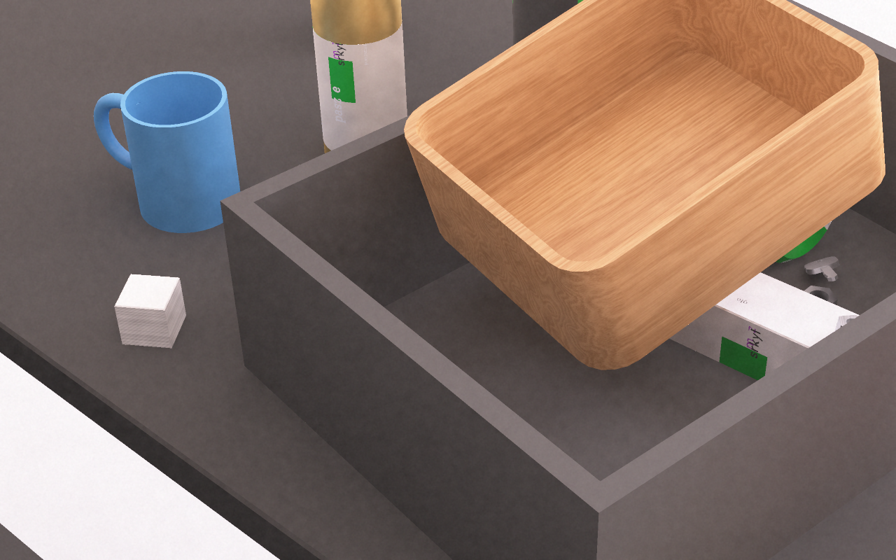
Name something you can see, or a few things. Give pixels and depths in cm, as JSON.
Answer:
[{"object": "key", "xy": [824, 267], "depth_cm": 94.6}, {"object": "cube", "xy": [150, 311], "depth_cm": 91.3}]

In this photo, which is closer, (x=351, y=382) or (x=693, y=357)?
(x=351, y=382)

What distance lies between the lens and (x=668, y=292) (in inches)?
30.86

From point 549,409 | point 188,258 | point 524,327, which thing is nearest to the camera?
point 549,409

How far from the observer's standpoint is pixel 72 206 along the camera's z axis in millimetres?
1049

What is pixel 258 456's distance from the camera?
0.856 meters

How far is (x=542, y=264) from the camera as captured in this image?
2.516ft

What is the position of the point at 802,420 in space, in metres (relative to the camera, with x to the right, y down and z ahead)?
(0.169, 0.067, 0.736)

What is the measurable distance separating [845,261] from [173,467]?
17.03 inches

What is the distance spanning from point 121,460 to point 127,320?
1231 millimetres

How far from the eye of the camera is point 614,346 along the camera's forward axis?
787 mm

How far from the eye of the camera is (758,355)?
0.877 metres

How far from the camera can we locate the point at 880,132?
32.26 inches

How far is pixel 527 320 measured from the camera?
93.6 cm

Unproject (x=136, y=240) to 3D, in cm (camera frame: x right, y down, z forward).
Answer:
(-20.4, -2.6, 101.6)

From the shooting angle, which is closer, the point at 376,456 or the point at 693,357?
the point at 376,456

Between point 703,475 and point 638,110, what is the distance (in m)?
0.296

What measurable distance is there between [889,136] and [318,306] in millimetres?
393
